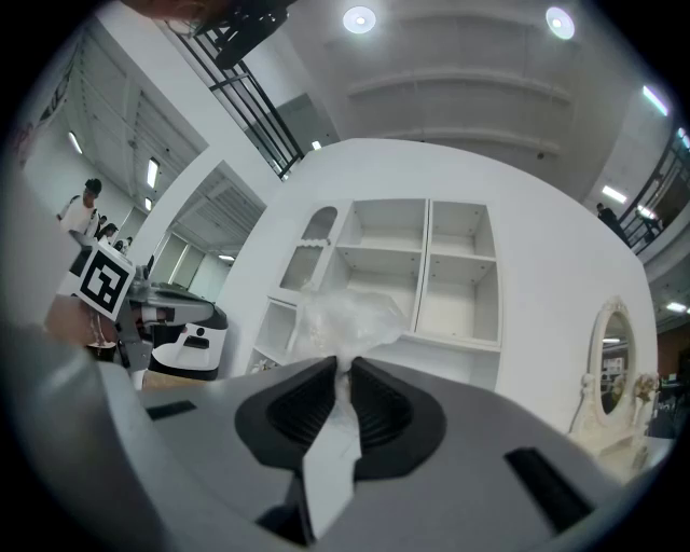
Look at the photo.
[INFO] nearer the camera, the spot at pixel <327, 195> or the spot at pixel <396, 290>: spot at pixel <396, 290>
[INFO] nearer of the spot at pixel <223, 256> and the spot at pixel <446, 226>: spot at pixel <446, 226>
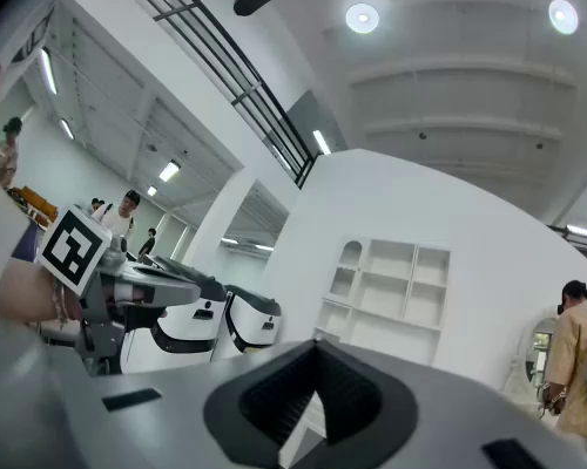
[INFO] nearer the camera, the spot at pixel <276, 187> or the spot at pixel <352, 286>: spot at pixel <352, 286>
[INFO] nearer of the spot at pixel <254, 181> and the spot at pixel <388, 217>: spot at pixel <388, 217>
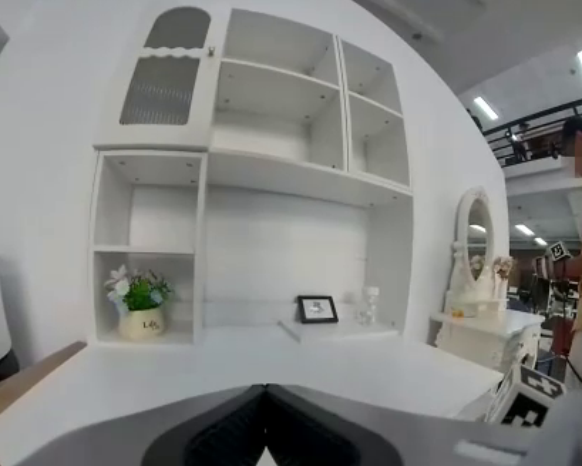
[INFO] nearer the camera, the spot at pixel <372, 260> or the spot at pixel <429, 368>: spot at pixel <429, 368>
[INFO] nearer of the spot at pixel <135, 146> and the spot at pixel <333, 137>: spot at pixel <135, 146>
